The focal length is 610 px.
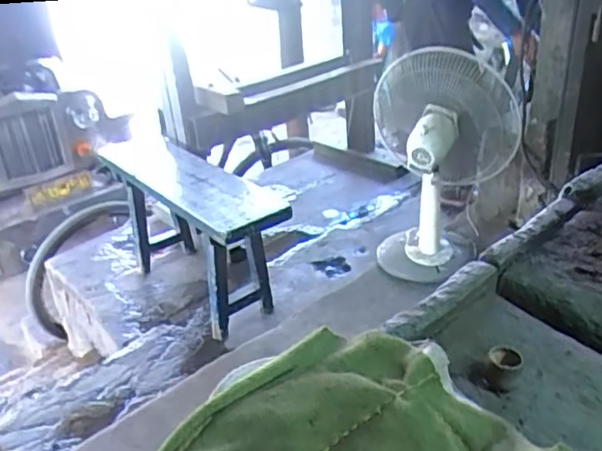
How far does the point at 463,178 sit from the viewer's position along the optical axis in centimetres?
184.5

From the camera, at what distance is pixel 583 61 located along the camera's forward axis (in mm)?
1524

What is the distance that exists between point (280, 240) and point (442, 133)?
136.6 cm

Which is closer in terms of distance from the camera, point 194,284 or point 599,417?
point 599,417

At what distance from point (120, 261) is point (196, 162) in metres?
0.71

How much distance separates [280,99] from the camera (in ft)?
8.60

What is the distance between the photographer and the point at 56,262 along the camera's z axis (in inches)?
108.19

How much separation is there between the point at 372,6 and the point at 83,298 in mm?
1615

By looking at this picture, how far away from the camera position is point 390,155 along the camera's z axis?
2869mm

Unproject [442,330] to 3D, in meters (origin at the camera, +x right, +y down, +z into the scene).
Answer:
(0.066, 0.049, 0.277)

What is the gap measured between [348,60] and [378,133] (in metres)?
0.38

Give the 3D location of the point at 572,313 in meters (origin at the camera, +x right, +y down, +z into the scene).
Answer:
(0.132, 0.043, 0.288)

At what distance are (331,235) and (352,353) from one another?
226.2cm

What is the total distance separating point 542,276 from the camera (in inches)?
11.91

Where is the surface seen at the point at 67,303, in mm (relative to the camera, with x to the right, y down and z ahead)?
(-941, 317, 2507)

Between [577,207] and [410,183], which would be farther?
[410,183]

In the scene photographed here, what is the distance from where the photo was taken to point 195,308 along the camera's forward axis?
83.35 inches

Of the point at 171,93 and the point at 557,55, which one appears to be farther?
the point at 171,93

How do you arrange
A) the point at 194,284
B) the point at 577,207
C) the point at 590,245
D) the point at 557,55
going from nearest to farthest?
1. the point at 590,245
2. the point at 577,207
3. the point at 557,55
4. the point at 194,284

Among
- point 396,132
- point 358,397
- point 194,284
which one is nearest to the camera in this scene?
point 358,397

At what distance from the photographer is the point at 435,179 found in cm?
167.1

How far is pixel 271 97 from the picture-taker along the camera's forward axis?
2.56 meters

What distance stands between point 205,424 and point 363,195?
274.6 centimetres
